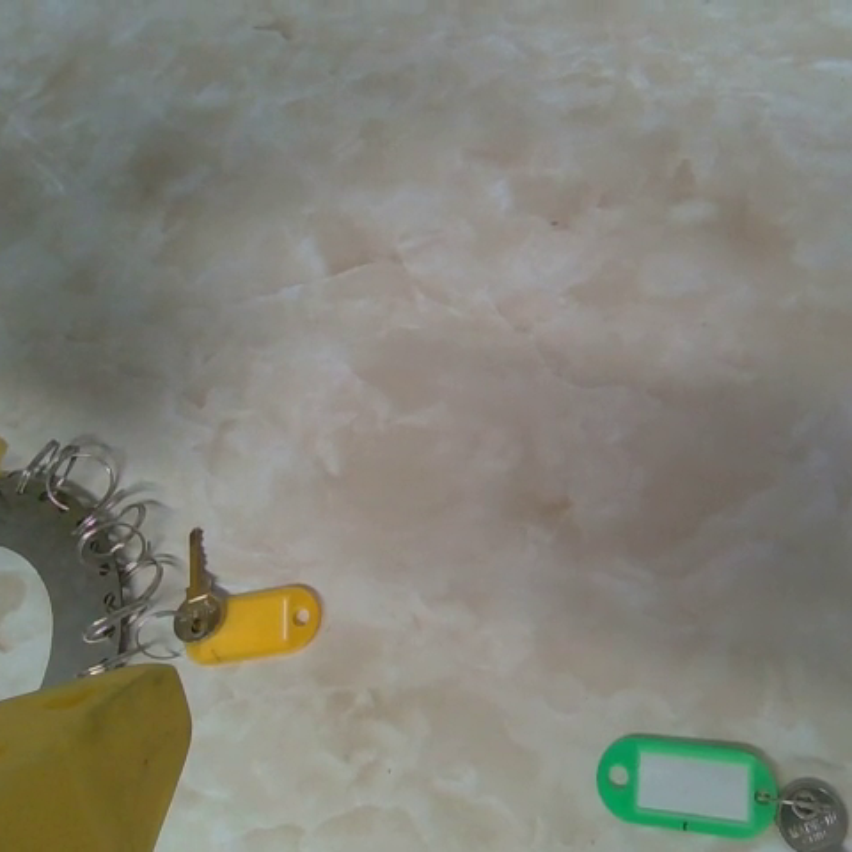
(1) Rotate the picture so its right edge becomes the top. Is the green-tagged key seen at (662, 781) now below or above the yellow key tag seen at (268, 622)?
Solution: Above.
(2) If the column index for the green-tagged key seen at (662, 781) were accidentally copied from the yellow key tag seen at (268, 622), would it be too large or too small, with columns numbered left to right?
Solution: Too small.
